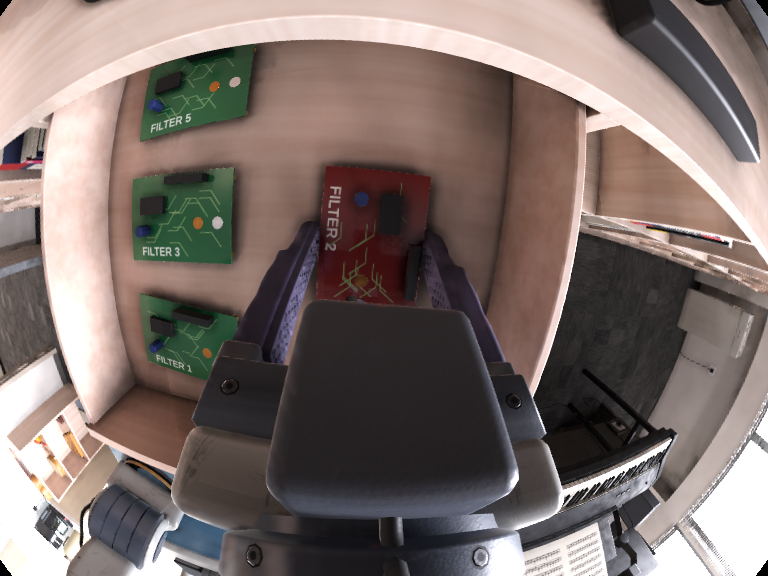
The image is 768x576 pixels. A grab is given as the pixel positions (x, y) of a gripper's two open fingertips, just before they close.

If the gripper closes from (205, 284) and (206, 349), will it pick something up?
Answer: Yes

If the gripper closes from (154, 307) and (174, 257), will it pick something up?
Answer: No

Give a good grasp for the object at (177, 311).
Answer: [[193, 296], [195, 334]]

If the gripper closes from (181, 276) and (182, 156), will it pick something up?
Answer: Yes

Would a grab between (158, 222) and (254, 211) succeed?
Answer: No

